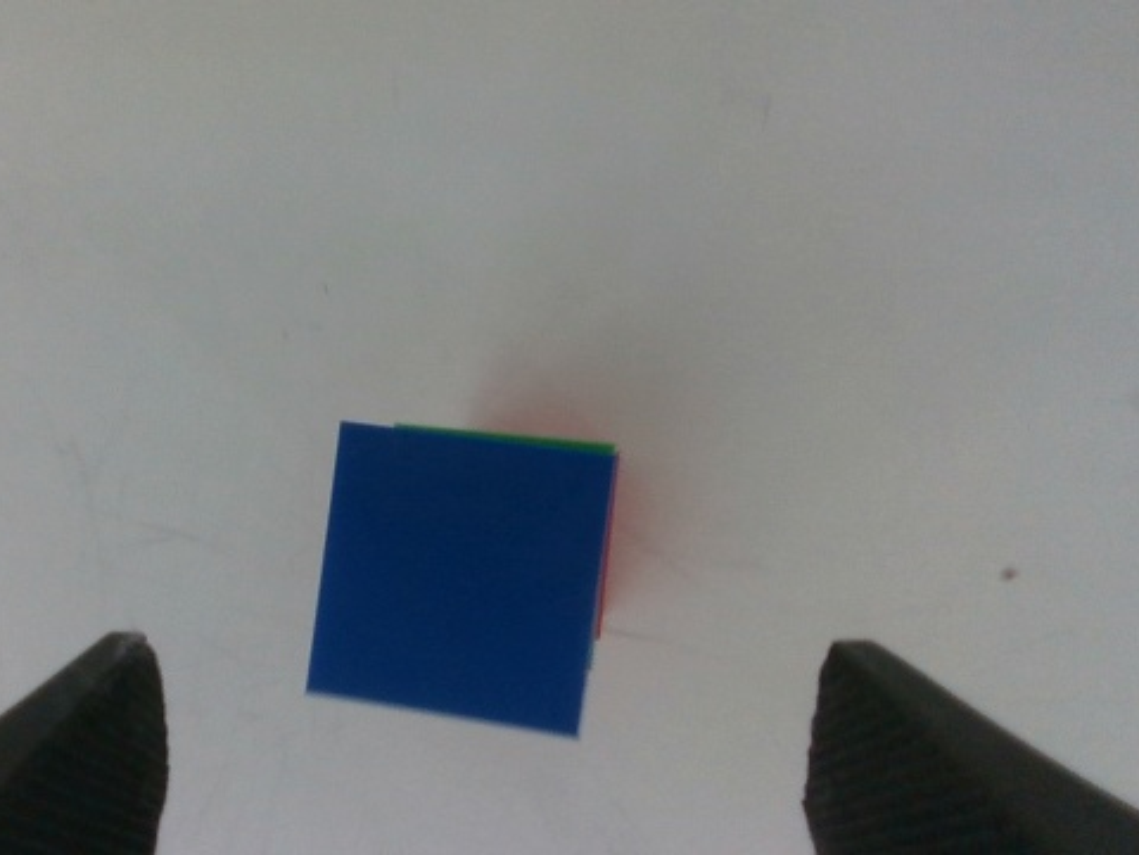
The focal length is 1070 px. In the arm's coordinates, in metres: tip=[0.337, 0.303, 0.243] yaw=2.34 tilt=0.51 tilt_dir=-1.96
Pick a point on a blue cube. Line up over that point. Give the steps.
Blue cube: pixel (456, 573)
Where the gripper would land: (558, 648)
Gap right in the picture ≈ -0.019 m
Gap up in the picture ≈ 0.014 m
Picture right, in the arm's axes = (cos(yaw), sin(yaw)) = (cos(2.34), sin(2.34)) = (-0.696, 0.718)
Picture up, in the arm's axes = (-sin(yaw), cos(yaw)) = (-0.718, -0.696)
Move = gap right × picture right + gap up × picture up = -0.019 × (-0.696, 0.718) + 0.014 × (-0.718, -0.696) = (0.003, -0.023) m
Goal = tip + move = (0.337, 0.303) + (0.003, -0.023) = (0.340, 0.280) m
Length of the move = √(0.003² + (-0.023)²) = 0.023 m
Lined up already (within 0.02 m)? 0.023 ≥ 0.02, so no
